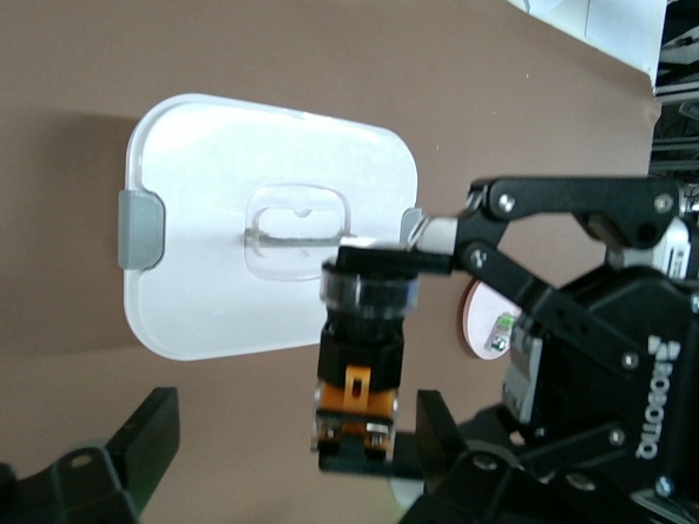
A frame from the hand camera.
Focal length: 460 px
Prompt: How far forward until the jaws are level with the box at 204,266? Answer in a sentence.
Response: Only counting the approach direction, the box at 204,266 is forward of the fingertip plane by 0.247 metres.

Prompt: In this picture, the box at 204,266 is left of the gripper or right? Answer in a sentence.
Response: Compared with the jaws, the box at 204,266 is off to the left.

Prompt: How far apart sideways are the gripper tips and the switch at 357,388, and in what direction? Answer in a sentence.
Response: The off-center distance of the switch at 357,388 from the gripper centerline is 0.021 metres to the right.

